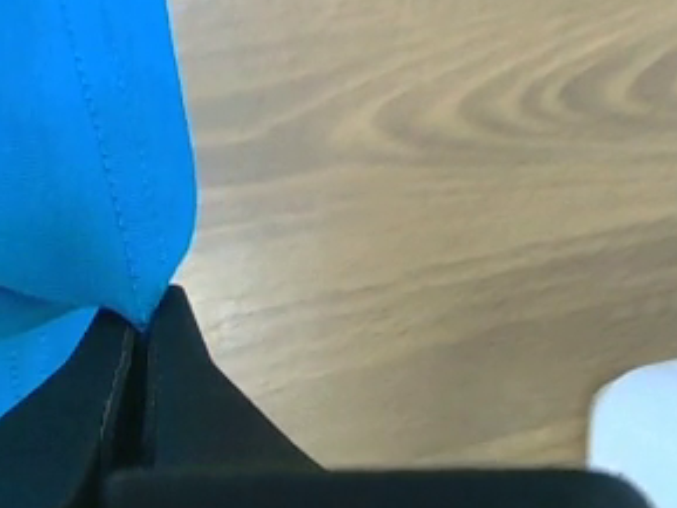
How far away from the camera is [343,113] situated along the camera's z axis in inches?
8.23

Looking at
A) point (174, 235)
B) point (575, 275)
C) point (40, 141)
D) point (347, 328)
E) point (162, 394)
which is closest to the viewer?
point (162, 394)

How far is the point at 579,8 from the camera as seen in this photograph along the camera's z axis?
0.231 metres

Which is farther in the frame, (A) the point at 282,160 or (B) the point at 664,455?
(B) the point at 664,455

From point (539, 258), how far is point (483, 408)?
0.041 metres

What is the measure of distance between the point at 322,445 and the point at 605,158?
102mm

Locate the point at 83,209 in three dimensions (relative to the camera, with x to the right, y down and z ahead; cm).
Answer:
(-5.0, -0.9, 17.8)

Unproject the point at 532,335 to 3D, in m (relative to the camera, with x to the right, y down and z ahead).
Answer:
(0.049, 0.021, 0.251)

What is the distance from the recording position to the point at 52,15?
0.167 meters

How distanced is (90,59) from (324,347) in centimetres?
8.9

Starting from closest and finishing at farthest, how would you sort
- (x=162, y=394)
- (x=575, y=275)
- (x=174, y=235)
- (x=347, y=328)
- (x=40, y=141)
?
1. (x=162, y=394)
2. (x=40, y=141)
3. (x=174, y=235)
4. (x=347, y=328)
5. (x=575, y=275)

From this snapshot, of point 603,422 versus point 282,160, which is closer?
point 282,160

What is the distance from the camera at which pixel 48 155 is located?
17.2 cm

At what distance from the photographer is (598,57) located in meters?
0.238

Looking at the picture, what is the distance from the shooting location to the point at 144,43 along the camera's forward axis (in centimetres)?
17.8

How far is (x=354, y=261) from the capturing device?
0.220 m

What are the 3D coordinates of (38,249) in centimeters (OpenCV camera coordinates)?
(-5.8, -0.1, 17.5)

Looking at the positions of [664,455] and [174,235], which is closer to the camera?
[174,235]

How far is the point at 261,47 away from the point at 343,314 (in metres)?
0.066

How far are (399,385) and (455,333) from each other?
1.9 cm

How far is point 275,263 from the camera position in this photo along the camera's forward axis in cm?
21.1

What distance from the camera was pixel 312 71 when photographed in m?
0.203

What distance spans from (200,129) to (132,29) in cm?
2.8
